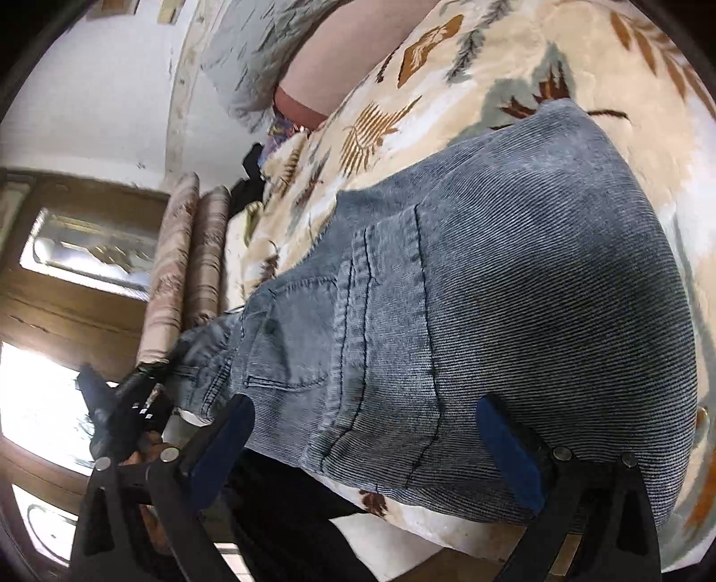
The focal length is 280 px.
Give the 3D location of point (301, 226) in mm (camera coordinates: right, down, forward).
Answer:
(-91, -132, 389)

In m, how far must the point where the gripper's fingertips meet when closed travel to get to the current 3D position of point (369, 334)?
0.046

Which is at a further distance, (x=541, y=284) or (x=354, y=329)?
(x=354, y=329)

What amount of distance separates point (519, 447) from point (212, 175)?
149.0 centimetres

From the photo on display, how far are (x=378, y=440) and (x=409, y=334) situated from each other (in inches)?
2.39

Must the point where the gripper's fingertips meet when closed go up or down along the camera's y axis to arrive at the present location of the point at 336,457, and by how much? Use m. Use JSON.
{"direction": "down", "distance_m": 0.046}

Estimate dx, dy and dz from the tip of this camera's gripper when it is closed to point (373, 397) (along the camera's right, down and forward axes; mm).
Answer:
(5, 11, 25)

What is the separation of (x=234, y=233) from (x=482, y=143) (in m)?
0.723

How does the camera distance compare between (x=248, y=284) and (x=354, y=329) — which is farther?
(x=248, y=284)

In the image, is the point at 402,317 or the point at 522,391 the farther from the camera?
the point at 402,317

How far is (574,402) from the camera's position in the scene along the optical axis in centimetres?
7.3

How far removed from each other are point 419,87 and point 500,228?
0.786 feet

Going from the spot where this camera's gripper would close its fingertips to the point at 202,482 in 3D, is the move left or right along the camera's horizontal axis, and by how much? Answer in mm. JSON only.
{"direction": "left", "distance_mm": 49}

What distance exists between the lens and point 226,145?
92.2 centimetres

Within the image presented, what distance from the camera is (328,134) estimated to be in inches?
17.21

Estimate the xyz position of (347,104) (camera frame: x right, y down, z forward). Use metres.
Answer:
(-0.031, -0.408, 0.417)

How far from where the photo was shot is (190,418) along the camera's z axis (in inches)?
21.90

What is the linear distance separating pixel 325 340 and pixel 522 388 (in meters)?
0.158

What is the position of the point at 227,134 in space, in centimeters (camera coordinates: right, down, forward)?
(-56.8, -75.6, 86.7)

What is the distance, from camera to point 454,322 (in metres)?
0.123

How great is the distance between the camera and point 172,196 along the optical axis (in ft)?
2.374

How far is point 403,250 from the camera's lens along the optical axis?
15.7cm

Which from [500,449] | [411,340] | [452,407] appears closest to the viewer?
[500,449]

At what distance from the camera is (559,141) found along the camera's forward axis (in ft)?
0.272

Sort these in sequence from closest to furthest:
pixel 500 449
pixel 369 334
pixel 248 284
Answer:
pixel 500 449 < pixel 369 334 < pixel 248 284

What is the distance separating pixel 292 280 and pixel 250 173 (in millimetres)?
751

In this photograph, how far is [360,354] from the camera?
170mm
